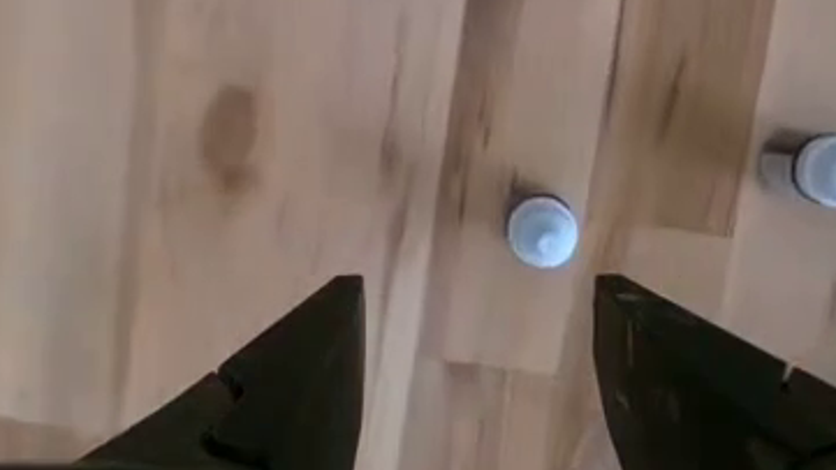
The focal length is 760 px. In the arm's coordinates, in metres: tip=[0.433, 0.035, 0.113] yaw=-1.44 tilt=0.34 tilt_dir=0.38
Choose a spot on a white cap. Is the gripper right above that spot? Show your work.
White cap: pixel (538, 223)
Where the gripper would land: (489, 229)
Offset right in the image ≈ 0.012 m
Offset up in the image ≈ 0.005 m
Image right, in the arm's axes = (cos(yaw), sin(yaw)) = (cos(-1.44), sin(-1.44)) = (0.130, -0.991)
Image up, in the arm's axes = (-sin(yaw), cos(yaw)) = (0.991, 0.130)
Move = offset right × image right + offset up × image up = 0.012 × (0.130, -0.991) + 0.005 × (0.991, 0.130) = (0.007, -0.011) m
Goal = tip + move = (0.433, 0.035) + (0.007, -0.011) = (0.440, 0.024) m
Distance to move = √(0.007² + (-0.011)²) = 0.013 m
Lined up (within 0.02 m)? 0.013 < 0.02, so yes
